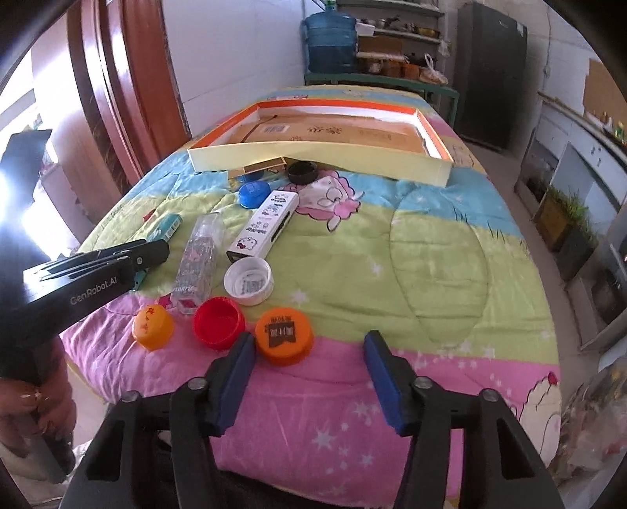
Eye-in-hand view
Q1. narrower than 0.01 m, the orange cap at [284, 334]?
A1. No.

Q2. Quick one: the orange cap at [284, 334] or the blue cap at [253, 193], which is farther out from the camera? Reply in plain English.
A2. Of the blue cap at [253, 193] and the orange cap at [284, 334], the camera is farther from the blue cap.

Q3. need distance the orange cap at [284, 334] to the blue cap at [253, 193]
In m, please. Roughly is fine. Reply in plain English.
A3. The actual distance between the orange cap at [284, 334] and the blue cap at [253, 193] is close to 0.13 m.

